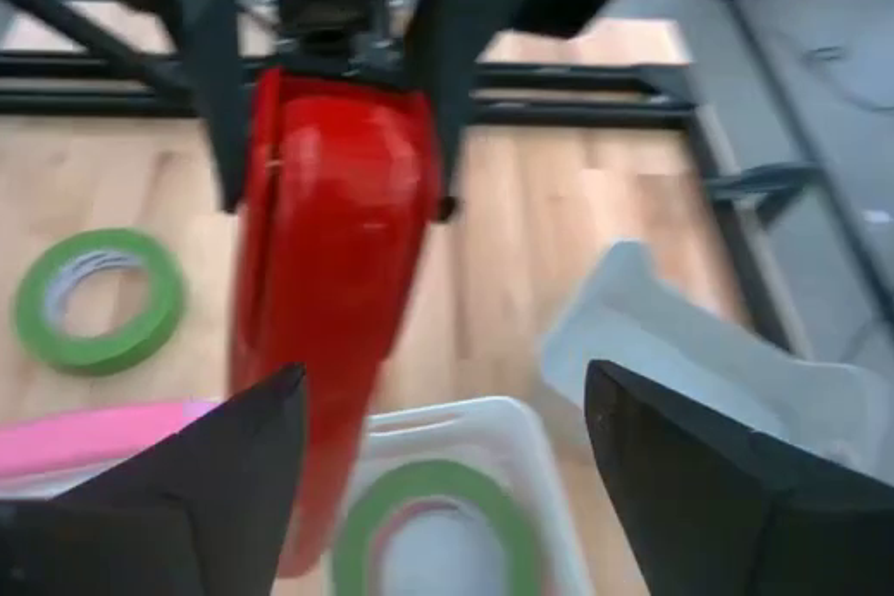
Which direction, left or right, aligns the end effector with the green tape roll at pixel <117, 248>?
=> left
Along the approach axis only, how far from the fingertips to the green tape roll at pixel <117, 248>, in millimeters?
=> 339
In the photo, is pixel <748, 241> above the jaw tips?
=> yes
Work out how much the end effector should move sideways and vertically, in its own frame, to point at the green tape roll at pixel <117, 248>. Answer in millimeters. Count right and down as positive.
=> -240, 73
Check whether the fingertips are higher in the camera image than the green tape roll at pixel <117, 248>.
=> no
